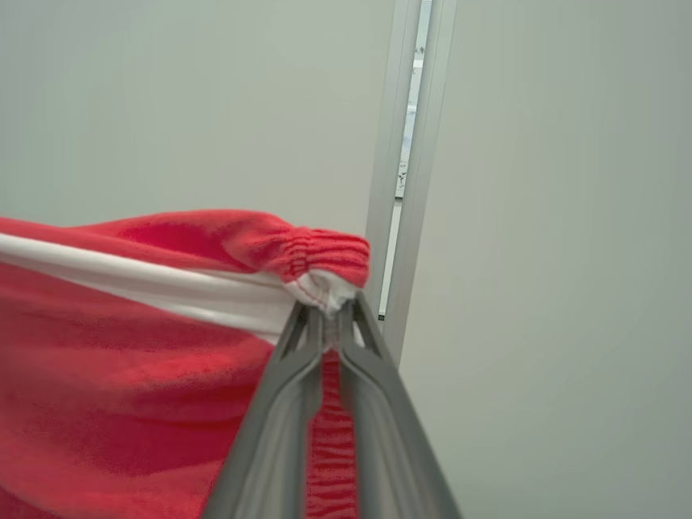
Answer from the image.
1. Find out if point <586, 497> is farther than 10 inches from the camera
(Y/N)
Y
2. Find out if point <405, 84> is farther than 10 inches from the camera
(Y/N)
Y
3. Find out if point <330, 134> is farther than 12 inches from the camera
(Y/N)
Y
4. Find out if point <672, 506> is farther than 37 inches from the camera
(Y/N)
N
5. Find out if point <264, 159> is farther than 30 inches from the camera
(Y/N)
N
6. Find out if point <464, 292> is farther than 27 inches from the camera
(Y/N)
N
